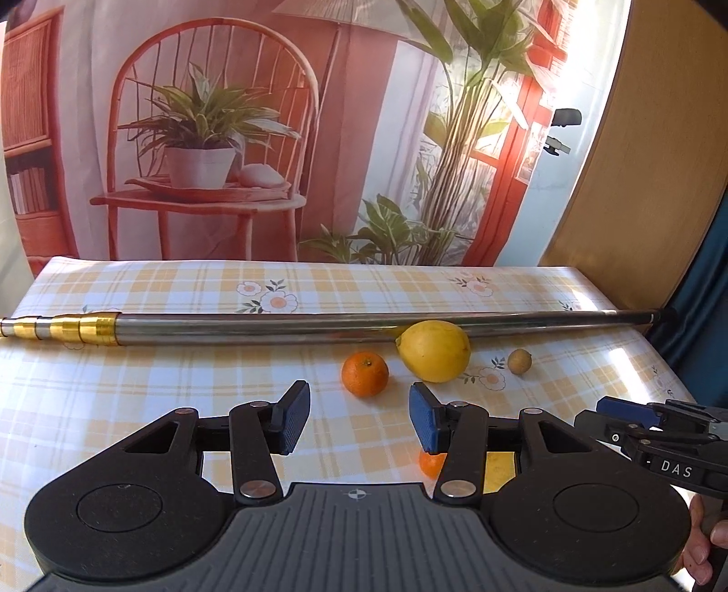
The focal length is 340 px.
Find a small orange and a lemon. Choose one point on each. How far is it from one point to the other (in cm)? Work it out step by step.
Small orange: at (365, 373), depth ≈ 26.1 cm
Lemon: at (433, 348), depth ≈ 27.3 cm
Gap in the image plane ≈ 5.9 cm
Depth gap = 27.3 - 26.1 = 1.2 cm
Straight-line distance = sqrt(gap in the image plane^2 + depth gap^2) = sqrt(5.9^2 + 1.2^2) = 6.0 cm
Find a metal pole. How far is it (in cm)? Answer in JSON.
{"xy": [97, 327], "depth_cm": 23.4}
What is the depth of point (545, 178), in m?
0.99
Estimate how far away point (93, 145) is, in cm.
45.7
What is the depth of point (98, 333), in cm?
23.4
